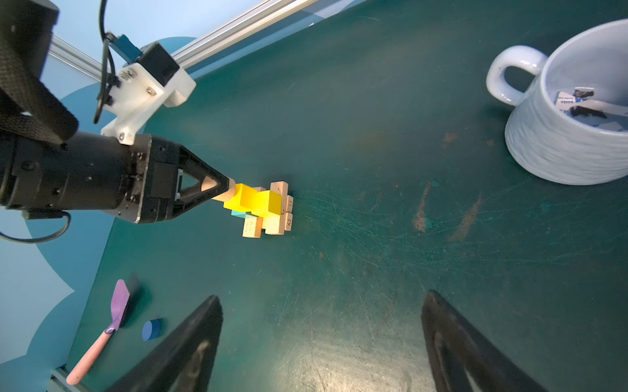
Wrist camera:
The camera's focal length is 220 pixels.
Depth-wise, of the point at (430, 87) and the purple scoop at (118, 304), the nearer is the point at (430, 87).
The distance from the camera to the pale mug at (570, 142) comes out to 0.171 m.
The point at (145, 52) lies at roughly 0.200 m from the camera.
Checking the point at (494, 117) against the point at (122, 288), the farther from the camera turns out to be the point at (122, 288).
